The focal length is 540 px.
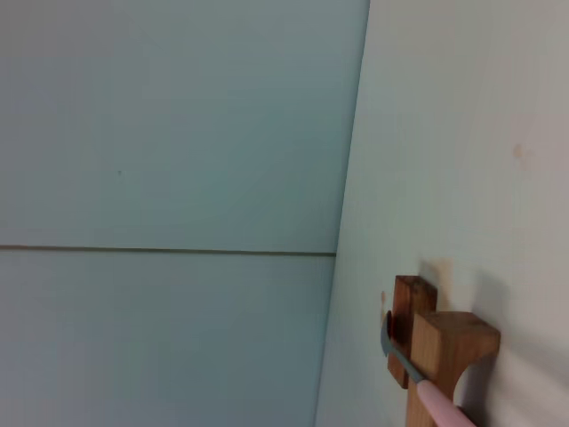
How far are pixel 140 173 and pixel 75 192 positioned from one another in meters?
0.068

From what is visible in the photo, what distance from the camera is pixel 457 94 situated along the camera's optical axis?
11.94 inches

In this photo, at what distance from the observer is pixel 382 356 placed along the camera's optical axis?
1.359ft

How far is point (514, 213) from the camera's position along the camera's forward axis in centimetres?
23.9

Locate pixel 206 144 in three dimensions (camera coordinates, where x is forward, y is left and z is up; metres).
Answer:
(0.546, 0.085, 0.071)

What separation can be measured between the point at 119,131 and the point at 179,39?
10.7cm

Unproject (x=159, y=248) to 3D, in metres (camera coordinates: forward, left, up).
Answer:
(0.573, 0.139, -0.036)

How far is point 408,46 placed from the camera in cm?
38.7

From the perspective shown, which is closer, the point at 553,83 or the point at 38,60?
the point at 553,83

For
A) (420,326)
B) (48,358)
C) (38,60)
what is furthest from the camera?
(48,358)

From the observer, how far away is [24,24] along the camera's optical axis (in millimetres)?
498

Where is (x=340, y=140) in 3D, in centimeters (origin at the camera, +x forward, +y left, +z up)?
(56.0, -5.2, 7.7)

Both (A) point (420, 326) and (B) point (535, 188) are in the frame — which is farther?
(A) point (420, 326)

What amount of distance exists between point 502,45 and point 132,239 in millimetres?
423

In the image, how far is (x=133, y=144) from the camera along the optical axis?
21.28 inches

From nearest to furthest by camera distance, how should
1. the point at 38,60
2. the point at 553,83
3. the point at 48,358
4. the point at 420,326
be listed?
the point at 553,83, the point at 420,326, the point at 38,60, the point at 48,358

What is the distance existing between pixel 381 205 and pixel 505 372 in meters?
0.207

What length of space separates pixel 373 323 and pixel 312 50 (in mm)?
270

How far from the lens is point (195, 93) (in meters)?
0.531

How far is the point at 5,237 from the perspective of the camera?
1.815 ft

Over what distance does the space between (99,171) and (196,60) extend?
149 millimetres

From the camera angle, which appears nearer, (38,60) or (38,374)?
(38,60)

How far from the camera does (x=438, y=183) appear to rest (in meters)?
0.321
